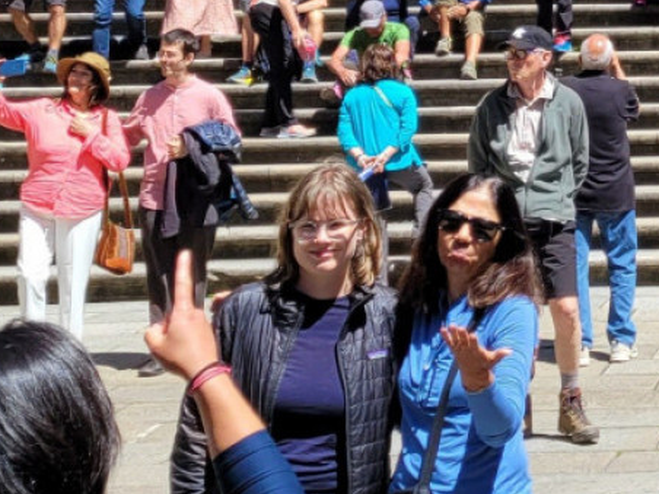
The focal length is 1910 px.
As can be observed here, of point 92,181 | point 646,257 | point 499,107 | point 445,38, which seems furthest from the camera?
point 445,38

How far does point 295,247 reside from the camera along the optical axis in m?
4.80

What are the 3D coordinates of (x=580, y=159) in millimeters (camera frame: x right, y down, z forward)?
(1184, -412, 8984)

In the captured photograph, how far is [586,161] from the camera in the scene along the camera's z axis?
902 centimetres

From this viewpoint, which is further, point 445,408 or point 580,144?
point 580,144

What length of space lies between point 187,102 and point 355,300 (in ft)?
19.1

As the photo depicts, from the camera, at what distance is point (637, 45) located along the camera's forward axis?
54.0 feet

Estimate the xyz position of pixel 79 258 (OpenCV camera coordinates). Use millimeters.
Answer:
(-1354, 63, 10332)

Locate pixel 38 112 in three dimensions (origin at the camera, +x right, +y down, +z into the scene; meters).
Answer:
(-1.59, -0.73, 10.39)

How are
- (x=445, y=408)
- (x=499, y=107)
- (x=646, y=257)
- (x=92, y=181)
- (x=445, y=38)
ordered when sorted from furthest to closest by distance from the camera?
(x=445, y=38), (x=646, y=257), (x=92, y=181), (x=499, y=107), (x=445, y=408)

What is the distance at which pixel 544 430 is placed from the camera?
8.79 m

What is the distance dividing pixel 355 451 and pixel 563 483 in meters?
3.56

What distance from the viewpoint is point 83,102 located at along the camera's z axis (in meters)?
10.4

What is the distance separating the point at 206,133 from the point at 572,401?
2.70 m

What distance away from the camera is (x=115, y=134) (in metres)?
10.4

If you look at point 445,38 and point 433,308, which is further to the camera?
point 445,38

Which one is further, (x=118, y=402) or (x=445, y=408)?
(x=118, y=402)

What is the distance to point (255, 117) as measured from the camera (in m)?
15.4

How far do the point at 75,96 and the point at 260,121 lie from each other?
5.04m

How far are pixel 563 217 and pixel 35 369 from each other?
21.3ft

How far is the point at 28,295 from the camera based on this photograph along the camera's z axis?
1012cm

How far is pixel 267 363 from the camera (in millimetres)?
4516

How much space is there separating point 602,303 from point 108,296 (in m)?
3.42
